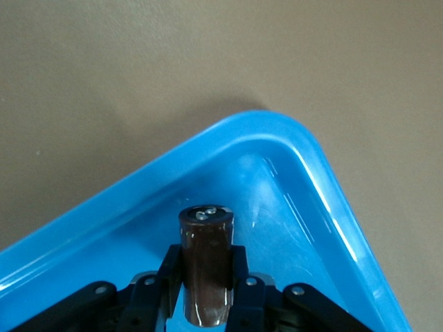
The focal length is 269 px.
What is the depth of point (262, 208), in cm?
16.7
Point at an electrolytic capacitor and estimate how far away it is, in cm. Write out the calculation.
Pixel: (206, 266)
Edge pixels: (183, 267), (232, 265)
Span in the image = sqrt((232 - 183)^2 + (267 - 265)^2) = 49 px
True span ≈ 2.6 cm
Depth = focal length * true span / span in the image = 269 * 2.6 / 49 = 14.3 cm
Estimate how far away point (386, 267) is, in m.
0.18
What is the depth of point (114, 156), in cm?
15.5
